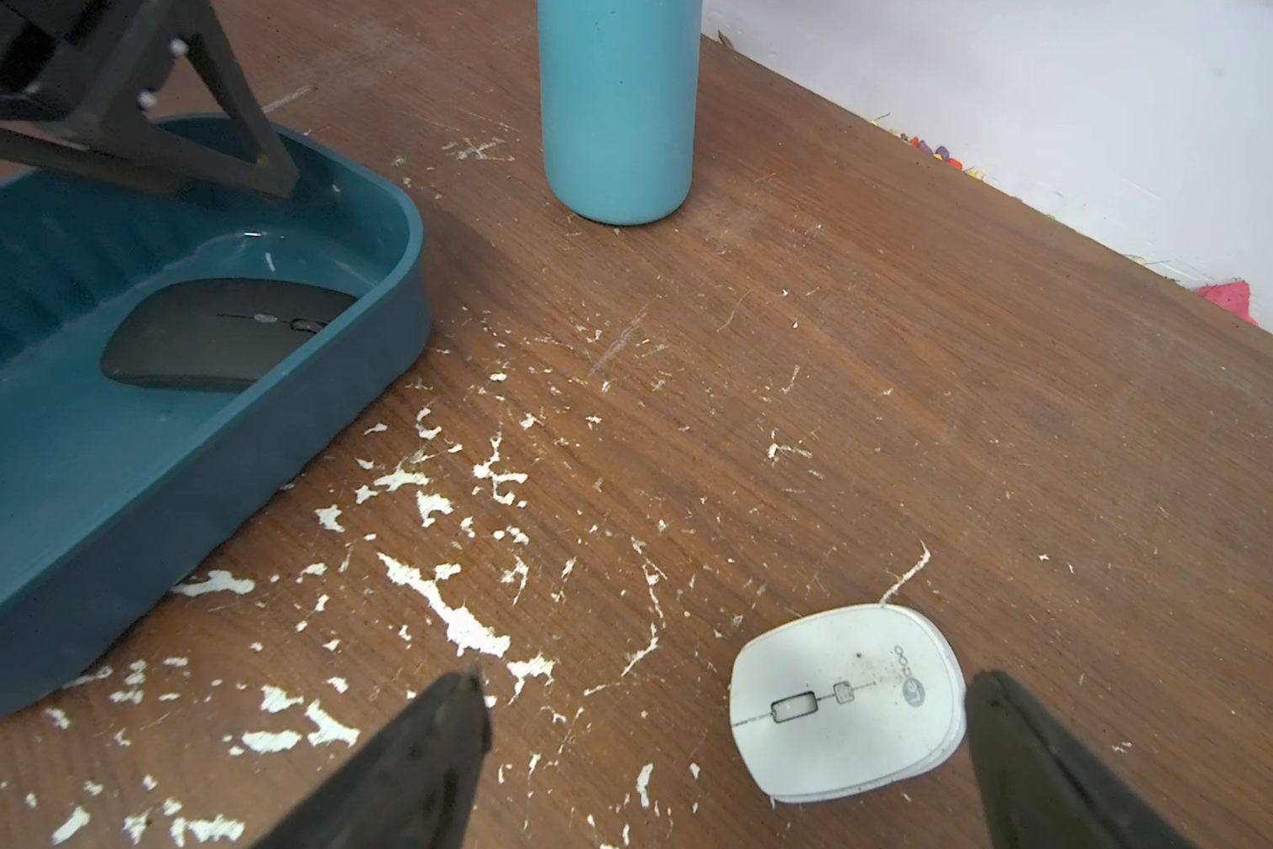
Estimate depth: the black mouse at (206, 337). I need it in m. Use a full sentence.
Along the camera's viewing axis, the black mouse at (206, 337) is 0.253 meters out.

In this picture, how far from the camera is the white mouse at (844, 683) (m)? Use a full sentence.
In camera coordinates, the white mouse at (844, 683) has a depth of 0.218 meters.

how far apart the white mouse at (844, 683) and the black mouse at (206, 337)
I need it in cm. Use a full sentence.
distance from the white mouse at (844, 683) to the black mouse at (206, 337) is roughly 30.9 centimeters

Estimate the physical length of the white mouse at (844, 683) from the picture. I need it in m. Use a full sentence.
The overall length of the white mouse at (844, 683) works out to 0.093 meters.

